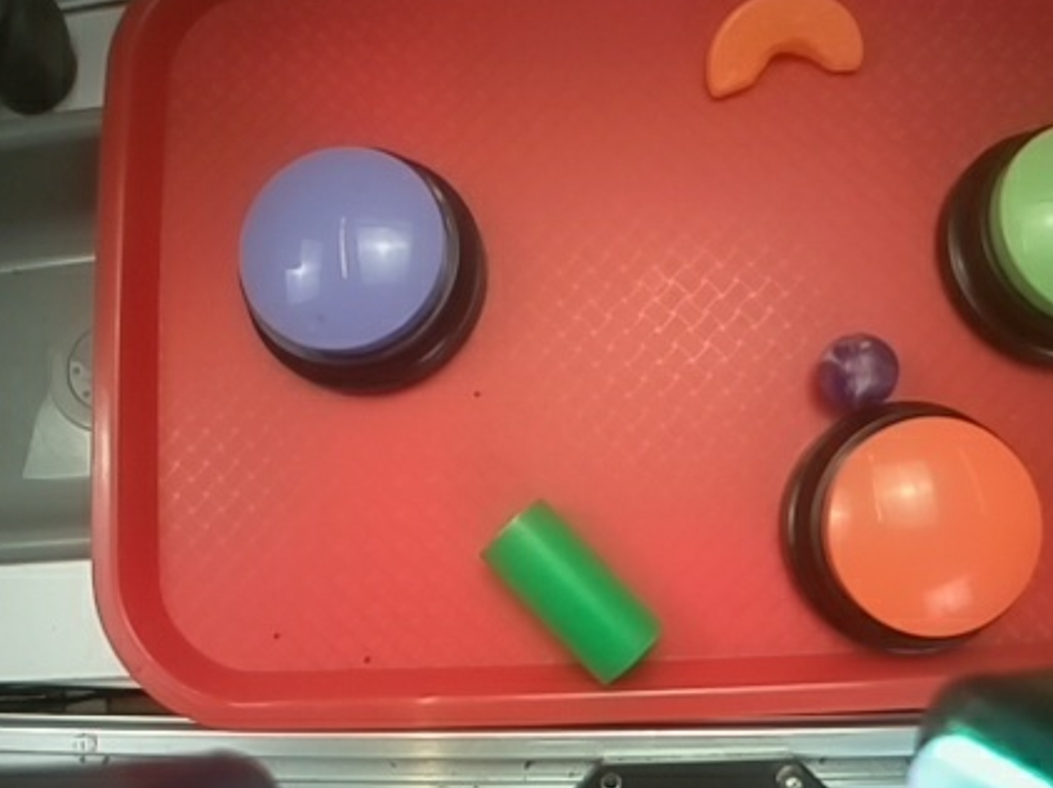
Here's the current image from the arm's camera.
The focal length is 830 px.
Q: ok so the orange-domed button at [934, 527] and the orange wedge at [782, 38], which one is further away from the camera in this shot
A: the orange wedge
Q: Test: the purple button at [350, 260] width greater than 7.1 inches?
A: no
Q: How far is the red tray at [163, 647] from where the picture was taken?
A: 11.2 inches
Q: What's the span of the green cylinder at [577, 592] along its longest direction?
A: 2.5 inches
Q: Planning a pinch grasp on the green cylinder at [577, 592]: how wide is it?
A: 1.2 inches
Q: Planning a pinch grasp on the small dark purple ball at [859, 365]: how wide is it?
A: 1.0 inches
